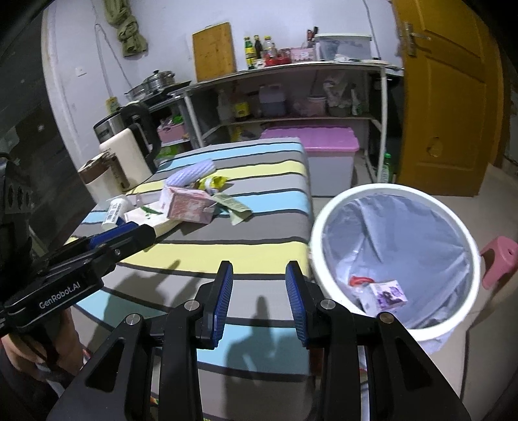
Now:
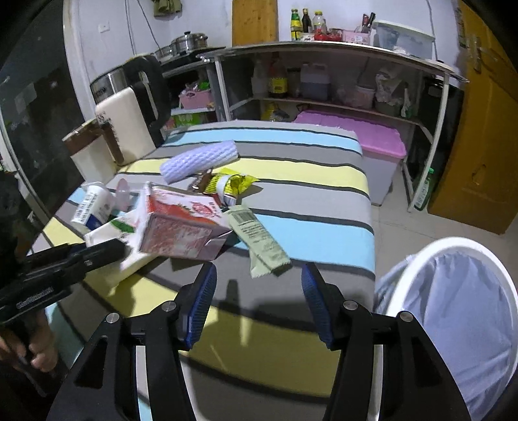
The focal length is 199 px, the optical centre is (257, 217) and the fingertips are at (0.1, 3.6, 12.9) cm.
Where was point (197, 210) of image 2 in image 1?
[196, 195]
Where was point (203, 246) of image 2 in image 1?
[202, 212]
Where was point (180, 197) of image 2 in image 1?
[185, 190]
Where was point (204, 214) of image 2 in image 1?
[200, 196]
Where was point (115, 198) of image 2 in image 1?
[135, 205]
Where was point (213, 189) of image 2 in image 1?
[203, 187]
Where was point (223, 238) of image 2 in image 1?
[213, 207]
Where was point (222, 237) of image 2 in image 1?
[212, 206]
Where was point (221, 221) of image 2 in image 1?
[210, 198]
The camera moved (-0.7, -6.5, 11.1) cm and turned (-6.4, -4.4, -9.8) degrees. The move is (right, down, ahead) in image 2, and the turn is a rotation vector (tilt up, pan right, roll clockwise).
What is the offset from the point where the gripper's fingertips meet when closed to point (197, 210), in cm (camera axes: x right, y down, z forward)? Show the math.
Same point in image 1: (196, 195)
Lens distortion: small
With the camera's turn undone = (196, 195) rotated by (6.4, 4.4, 9.8) degrees = (218, 164)
Parallax in y = 164 − 210 = -46 px
Pixels from centre = 164 − 217 = -53 px
Depth = (focal length × move down − pixels from centre × move ahead) / parallax = (199 × (-6.5) − (-53) × 11.1) / (-46) = (-1293.5 − (-588.3)) / (-46) = -705.2 / (-46) = 15.3 cm
Right of the camera ≈ -4.8 cm
Down from the camera ≈ -0.5 cm
Offset = (right, down, depth) − fingertips = (-4.8, -0.5, 15.3) − (0.1, 3.6, 12.9) = (-4.9, -4.1, 2.4) cm
Between the fingers? no
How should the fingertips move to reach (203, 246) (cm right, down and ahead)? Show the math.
Same point in image 1: (202, 212)
Lens distortion: small
With the camera's turn undone = (202, 212) rotated by (6.4, 4.4, 9.8) degrees = (221, 182)
Parallax in y = 182 − 246 = -64 px
Pixels from centre = 182 − 217 = -35 px
Depth = (focal length × move down − pixels from centre × move ahead) / parallax = (199 × (-6.5) − (-35) × 11.1) / (-64) = (-1293.5 − (-388.5)) / (-64) = -905 / (-64) = 14.1 cm
Right of the camera = (x − centre x) × depth / focal length = (203 − 257) × 14.1 / 199 = -3.8 cm
Down from the camera = (y − centre y) × depth / focal length = (246 − 217) × 14.1 / 199 = 2.1 cm
Offset = (right, down, depth) − fingertips = (-3.8, 2.1, 14.1) − (0.1, 3.6, 12.9) = (-3.9, -1.5, 1.2) cm
Between the fingers? no
